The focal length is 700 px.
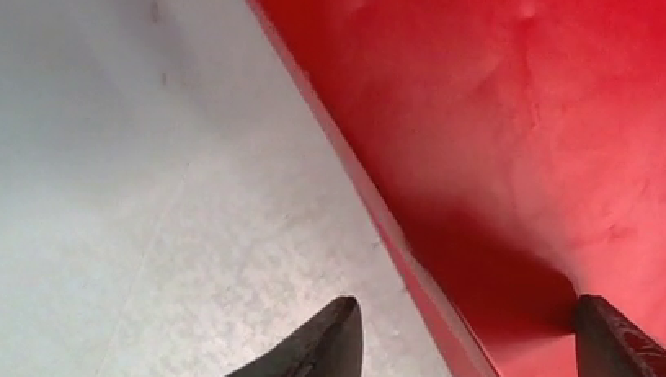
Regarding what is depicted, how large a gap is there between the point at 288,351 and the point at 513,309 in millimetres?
45

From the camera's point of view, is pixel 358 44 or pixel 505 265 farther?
pixel 505 265

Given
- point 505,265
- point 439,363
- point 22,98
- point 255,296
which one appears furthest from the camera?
point 439,363

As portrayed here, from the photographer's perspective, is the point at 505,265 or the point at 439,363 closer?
the point at 505,265

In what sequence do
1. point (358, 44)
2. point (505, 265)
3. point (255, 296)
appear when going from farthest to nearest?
point (255, 296), point (505, 265), point (358, 44)

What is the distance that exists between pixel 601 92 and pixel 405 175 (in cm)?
4.0

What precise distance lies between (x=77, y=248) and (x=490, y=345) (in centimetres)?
9.8

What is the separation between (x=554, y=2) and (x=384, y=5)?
0.096ft

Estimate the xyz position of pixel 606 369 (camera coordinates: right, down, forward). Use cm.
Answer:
(4.4, 2.9, 10.6)

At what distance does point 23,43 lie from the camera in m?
0.156

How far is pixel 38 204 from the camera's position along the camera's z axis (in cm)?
16.7

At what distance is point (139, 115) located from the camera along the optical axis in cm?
16.8

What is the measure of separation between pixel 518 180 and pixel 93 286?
0.351 ft

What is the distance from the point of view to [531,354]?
136 mm

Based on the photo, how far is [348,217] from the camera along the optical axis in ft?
0.641

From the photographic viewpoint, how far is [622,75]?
121mm

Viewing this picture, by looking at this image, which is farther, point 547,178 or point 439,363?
point 439,363

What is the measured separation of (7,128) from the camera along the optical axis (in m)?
0.160

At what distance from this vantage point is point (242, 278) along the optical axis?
0.624 ft

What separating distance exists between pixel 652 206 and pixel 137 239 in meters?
0.118

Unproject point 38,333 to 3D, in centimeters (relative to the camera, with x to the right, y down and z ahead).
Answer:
(-6.6, 3.4, 17.7)

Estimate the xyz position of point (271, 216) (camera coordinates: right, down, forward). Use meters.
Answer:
(-0.015, 0.007, 0.187)

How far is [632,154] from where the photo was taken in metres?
0.128
